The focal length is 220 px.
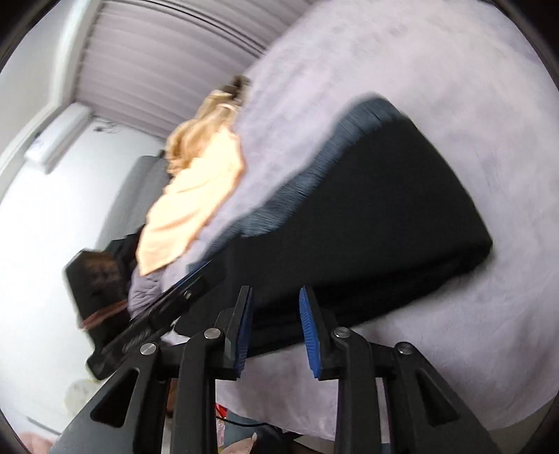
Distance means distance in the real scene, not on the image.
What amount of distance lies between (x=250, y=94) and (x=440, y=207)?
3.151ft

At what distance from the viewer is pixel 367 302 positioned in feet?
0.425

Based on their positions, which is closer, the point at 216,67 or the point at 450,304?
the point at 450,304

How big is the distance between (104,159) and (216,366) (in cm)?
238.7

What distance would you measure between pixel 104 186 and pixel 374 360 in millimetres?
2189

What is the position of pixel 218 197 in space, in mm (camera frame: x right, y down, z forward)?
(-144, -108, 541)

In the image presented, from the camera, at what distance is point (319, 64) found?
35.1 cm

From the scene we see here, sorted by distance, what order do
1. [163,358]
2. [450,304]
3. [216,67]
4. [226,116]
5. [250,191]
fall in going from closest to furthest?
[163,358] → [450,304] → [250,191] → [226,116] → [216,67]

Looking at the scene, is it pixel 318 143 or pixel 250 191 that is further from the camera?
pixel 250 191

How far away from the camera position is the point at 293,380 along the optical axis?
175 mm

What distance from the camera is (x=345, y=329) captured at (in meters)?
0.079

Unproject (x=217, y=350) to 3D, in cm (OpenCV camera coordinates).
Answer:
(-2.2, 4.4, 7.4)

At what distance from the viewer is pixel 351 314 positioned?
0.134m

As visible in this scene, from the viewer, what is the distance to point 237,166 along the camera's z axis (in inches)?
19.48

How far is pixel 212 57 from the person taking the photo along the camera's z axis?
4.272ft

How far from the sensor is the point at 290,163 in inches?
12.05

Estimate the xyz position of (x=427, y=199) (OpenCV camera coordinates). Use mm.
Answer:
(92, -23, 104)

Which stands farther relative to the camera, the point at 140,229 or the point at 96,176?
the point at 96,176

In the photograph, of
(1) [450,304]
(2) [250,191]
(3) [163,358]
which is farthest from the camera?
(2) [250,191]

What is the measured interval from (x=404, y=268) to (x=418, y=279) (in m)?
0.015

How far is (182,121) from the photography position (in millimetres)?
1892

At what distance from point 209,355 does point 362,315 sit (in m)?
0.104

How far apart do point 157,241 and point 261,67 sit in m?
1.014
